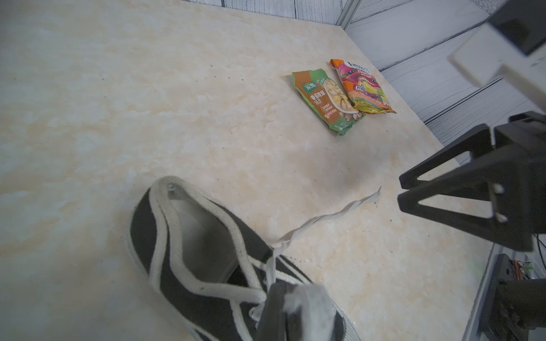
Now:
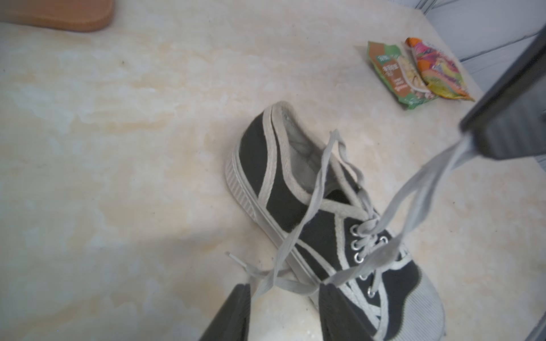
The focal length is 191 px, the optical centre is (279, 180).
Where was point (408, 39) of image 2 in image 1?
[331, 60]
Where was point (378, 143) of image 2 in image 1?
[314, 180]
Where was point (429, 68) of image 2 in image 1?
[353, 89]
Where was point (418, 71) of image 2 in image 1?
[345, 91]
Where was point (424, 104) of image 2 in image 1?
[354, 125]
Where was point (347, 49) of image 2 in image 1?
[274, 82]
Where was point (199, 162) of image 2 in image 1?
[100, 275]
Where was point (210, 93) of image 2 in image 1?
[110, 176]
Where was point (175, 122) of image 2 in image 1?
[61, 229]
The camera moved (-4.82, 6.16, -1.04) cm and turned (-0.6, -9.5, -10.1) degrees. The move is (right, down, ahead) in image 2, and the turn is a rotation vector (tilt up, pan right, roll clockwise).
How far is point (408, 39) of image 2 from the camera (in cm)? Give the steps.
Same point in image 1: (331, 60)
Lens distortion: small, but non-square pixels can throw off triangulation
Depth: about 43.3 cm
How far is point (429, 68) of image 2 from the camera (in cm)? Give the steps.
Same point in image 1: (353, 89)
Lens distortion: small, but non-square pixels can throw off triangulation
Depth: about 39.1 cm
